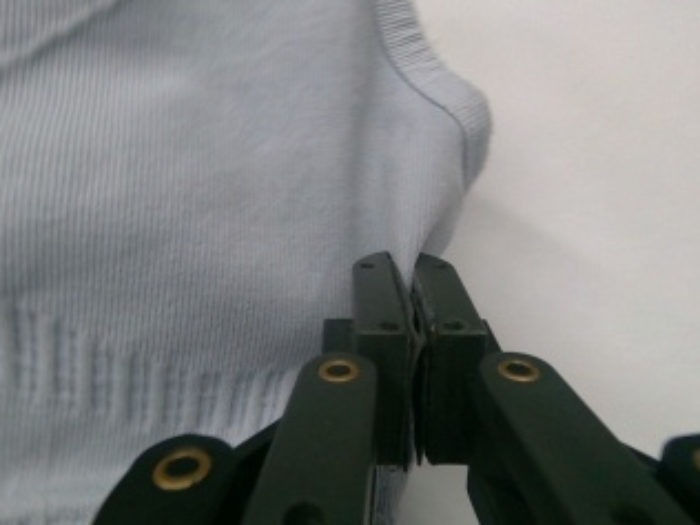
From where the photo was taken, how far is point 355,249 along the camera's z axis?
134mm

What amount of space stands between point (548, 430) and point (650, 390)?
0.098 metres

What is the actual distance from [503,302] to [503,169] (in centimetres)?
6.3

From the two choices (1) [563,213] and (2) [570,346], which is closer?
(2) [570,346]

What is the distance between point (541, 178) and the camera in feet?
0.618

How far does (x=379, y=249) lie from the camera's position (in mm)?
132

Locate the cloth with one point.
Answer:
(114, 162)

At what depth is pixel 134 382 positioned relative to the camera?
0.416 feet

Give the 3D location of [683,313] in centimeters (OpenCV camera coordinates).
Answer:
(10.5, 1.6, 14.9)

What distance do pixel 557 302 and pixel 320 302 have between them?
8.0 centimetres

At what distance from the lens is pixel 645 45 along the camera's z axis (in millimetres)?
238

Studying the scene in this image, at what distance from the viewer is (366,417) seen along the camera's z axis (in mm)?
63

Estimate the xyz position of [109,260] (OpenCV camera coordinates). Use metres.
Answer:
(-0.068, -0.001, 0.137)

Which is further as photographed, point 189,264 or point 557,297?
point 557,297

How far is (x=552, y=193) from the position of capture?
18.3cm

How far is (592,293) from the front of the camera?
0.512 feet

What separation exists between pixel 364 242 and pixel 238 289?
3.7 centimetres

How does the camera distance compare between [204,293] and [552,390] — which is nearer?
[552,390]
